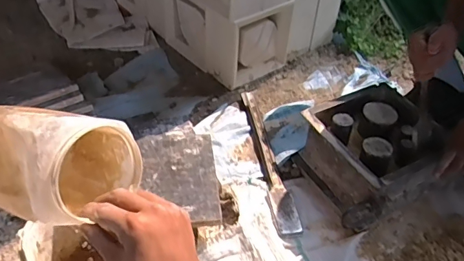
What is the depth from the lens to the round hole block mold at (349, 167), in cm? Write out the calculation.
Opposite edges: (303, 170), (436, 123)
Physical size parallel to the image plane: about 30.6 cm
Size in pixels = sqrt((436 - 303)^2 + (170 - 123)^2) = 141 px
Focal length: about 430 px
Distance from the camera = focal length * physical size / size in pixels = 430 * 30.6 / 141 = 93.3 cm
